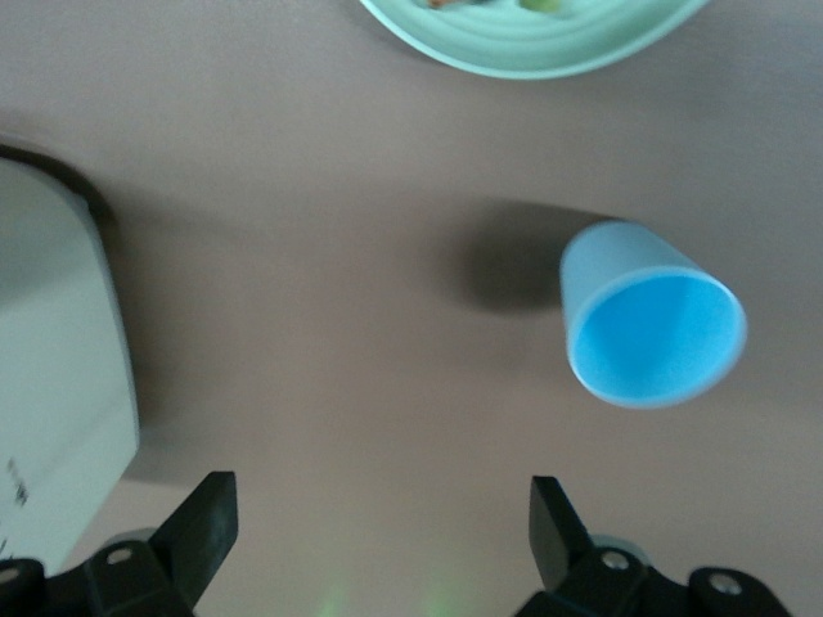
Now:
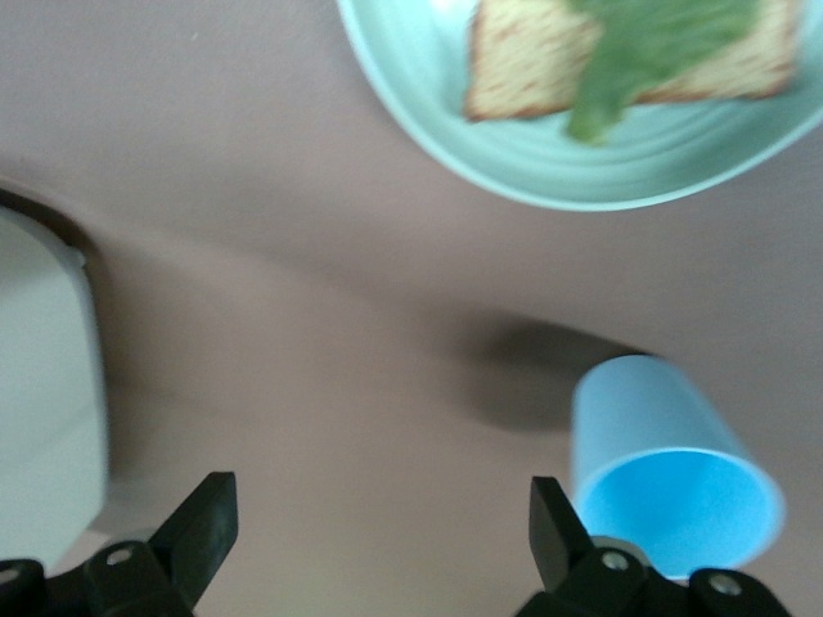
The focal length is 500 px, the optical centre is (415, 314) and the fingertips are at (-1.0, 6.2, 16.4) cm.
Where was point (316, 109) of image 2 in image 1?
[291, 18]
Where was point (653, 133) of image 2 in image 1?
[599, 1]
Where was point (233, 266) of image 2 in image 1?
[231, 192]
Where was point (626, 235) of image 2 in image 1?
[589, 105]
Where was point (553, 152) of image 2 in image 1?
[513, 31]
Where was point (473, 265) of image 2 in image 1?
[453, 157]
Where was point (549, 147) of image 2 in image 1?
[509, 26]
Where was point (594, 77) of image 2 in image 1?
out of view
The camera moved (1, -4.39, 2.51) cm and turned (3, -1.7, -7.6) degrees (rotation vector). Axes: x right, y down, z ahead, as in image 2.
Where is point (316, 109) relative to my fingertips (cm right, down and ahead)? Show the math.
In image 1: (291, 18)
Lens distortion: small
With the camera's turn undone = (291, 18) rotated by (-3, 1.7, 7.6) degrees = (347, 42)
Parallax in y = 42 - 109 = -67 px
Pixels from centre = 42 - 314 = -272 px
Depth = (focal length × move down - pixels from centre × move ahead) / parallax = (500 × (-4.39) - (-272) × 2.51) / (-67) = (-2195 - (-682.72)) / (-67) = -1512.28 / (-67) = 22.6 cm
Right of the camera = (x - centre x) × depth / focal length = (316 - 415) × 22.6 / 500 = -4.5 cm
Down from the camera = (y - centre y) × depth / focal length = (109 - 314) × 22.6 / 500 = -9.3 cm
Offset = (right, down, depth) - fingertips = (-4.5, -9.3, 22.6) - (-1.0, 6.2, 16.4) = (-3.5, -15.5, 6.2) cm
Would closing now pinch that exact spot? no
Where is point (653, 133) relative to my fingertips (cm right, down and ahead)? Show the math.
In image 1: (599, 1)
Lens distortion: small
With the camera's turn undone = (599, 1) rotated by (-3, 1.7, 7.6) degrees = (648, 60)
Parallax in y = 60 - 133 = -73 px
Pixels from centre = 60 - 314 = -254 px
Depth = (focal length × move down - pixels from centre × move ahead) / parallax = (500 × (-4.39) - (-254) × 2.51) / (-73) = (-2195 - (-637.54)) / (-73) = -1557.46 / (-73) = 21.3 cm
Right of the camera = (x - centre x) × depth / focal length = (653 - 415) × 21.3 / 500 = 10.1 cm
Down from the camera = (y - centre y) × depth / focal length = (133 - 314) × 21.3 / 500 = -7.7 cm
Offset = (right, down, depth) - fingertips = (10.1, -7.7, 21.3) - (-1.0, 6.2, 16.4) = (11.1, -13.9, 4.9) cm
Would closing now pinch that exact spot? no
